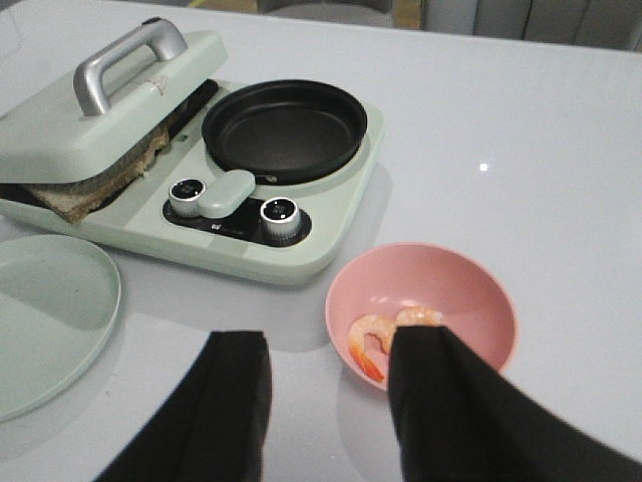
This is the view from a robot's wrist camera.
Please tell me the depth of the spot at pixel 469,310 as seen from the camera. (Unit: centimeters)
38.1 cm

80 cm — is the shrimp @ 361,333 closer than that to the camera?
yes

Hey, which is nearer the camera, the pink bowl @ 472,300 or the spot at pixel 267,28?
the pink bowl @ 472,300

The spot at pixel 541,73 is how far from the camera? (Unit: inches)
27.4 in

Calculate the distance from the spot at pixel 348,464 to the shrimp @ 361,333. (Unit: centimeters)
9.2 cm

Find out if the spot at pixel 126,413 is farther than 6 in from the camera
yes

